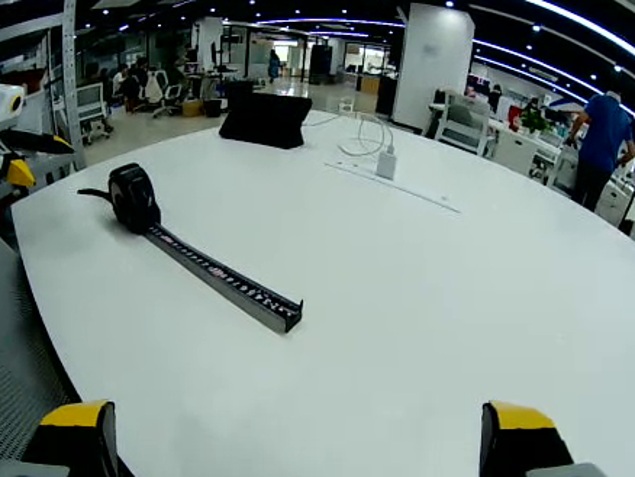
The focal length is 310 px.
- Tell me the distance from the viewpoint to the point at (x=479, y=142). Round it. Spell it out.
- Two hundred seventy centimetres
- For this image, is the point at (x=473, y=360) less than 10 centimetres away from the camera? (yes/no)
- No
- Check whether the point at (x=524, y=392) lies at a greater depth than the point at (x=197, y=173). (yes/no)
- No
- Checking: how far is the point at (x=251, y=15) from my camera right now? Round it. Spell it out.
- Five hundred eight centimetres
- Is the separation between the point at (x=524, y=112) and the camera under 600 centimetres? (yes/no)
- Yes
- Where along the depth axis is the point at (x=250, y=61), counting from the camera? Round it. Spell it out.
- Five hundred twenty-two centimetres
